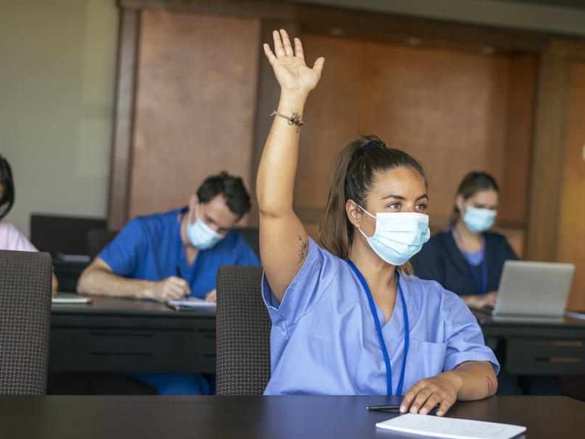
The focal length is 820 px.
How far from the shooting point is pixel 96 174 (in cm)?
572

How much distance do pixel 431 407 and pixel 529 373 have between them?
171cm

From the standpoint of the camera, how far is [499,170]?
22.5ft

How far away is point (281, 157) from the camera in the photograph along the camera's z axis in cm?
151

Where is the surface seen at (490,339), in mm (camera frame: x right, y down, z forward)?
(725, 441, 2979)

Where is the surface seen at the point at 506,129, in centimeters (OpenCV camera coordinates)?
(180, -76, 685)

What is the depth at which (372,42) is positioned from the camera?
21.5 ft

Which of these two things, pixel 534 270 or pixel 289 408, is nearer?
pixel 289 408

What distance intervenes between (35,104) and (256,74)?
5.02 feet

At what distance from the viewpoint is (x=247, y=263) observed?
3.46m

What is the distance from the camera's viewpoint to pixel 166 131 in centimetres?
563

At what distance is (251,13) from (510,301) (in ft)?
10.5

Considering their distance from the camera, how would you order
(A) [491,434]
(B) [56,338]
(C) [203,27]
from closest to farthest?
1. (A) [491,434]
2. (B) [56,338]
3. (C) [203,27]

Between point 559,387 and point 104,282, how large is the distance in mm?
2415

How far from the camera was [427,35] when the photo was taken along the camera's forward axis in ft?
20.0

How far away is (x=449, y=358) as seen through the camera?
174 centimetres

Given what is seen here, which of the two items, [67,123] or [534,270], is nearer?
[534,270]

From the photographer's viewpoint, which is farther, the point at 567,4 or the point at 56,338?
the point at 567,4

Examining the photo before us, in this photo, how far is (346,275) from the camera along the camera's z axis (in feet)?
5.62

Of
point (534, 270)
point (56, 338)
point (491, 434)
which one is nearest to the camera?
point (491, 434)

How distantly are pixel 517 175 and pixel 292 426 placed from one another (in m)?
5.75

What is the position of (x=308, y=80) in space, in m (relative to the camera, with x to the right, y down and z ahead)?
(0.03, -0.26, 1.55)

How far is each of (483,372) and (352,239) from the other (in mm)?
423
